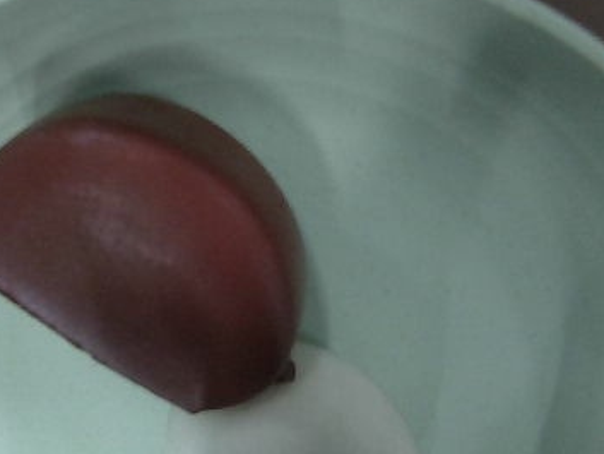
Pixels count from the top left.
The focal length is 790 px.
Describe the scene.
A smooth, rounded item with one straight edge sits in a pale dish, next to a rounded white item that is partly out of view. The dish has faint curved ridges and fills most of the picture. The image is dim and slightly blurry.
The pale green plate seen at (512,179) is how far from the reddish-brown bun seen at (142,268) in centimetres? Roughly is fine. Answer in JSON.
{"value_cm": 7}
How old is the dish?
Can't tell from the photo.
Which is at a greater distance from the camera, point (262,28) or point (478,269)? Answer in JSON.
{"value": "point (478,269)"}
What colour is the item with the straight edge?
It is a dark reddish brown.
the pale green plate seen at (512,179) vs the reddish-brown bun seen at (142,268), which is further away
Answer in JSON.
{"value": "pale green plate"}
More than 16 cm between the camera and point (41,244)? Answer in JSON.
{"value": false}
